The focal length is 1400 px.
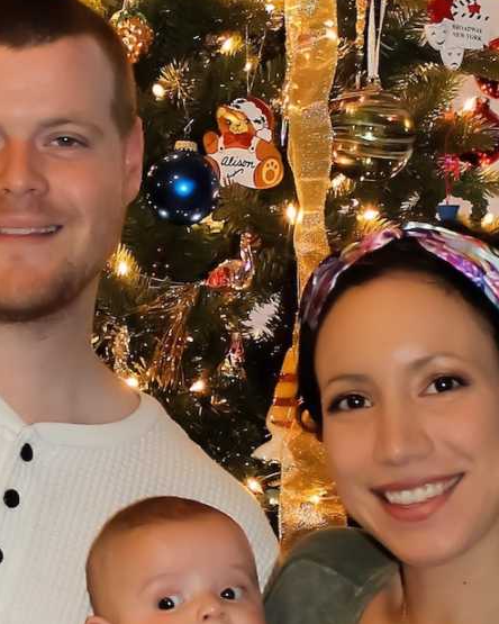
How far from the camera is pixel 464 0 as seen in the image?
142 inches

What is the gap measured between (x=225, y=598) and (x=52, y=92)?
2.37 feet

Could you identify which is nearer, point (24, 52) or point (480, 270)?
point (480, 270)

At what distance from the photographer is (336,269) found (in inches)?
67.4

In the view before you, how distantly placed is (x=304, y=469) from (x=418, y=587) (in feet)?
2.58

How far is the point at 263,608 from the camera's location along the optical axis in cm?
185

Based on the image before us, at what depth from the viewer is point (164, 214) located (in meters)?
2.52

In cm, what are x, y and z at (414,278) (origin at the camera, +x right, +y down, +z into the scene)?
(19, -4, 163)

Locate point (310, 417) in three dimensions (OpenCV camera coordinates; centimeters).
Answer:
(8, 14, 182)

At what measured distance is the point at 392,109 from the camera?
8.42ft

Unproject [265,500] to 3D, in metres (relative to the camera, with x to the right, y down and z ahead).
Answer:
(0.03, 0.36, 2.69)

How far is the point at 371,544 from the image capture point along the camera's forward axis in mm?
1874

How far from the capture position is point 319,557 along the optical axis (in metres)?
1.86

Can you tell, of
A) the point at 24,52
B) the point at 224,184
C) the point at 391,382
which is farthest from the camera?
the point at 224,184

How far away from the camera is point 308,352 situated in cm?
176

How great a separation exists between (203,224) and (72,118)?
2.57 feet

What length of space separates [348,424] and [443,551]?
7.2 inches

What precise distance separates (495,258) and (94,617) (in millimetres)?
667

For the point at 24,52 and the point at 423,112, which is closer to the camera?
the point at 24,52

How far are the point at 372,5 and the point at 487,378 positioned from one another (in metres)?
1.29

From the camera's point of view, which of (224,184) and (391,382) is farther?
(224,184)

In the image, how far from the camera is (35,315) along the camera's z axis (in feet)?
6.24

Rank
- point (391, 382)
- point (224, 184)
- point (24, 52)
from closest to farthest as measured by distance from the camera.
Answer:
point (391, 382) < point (24, 52) < point (224, 184)
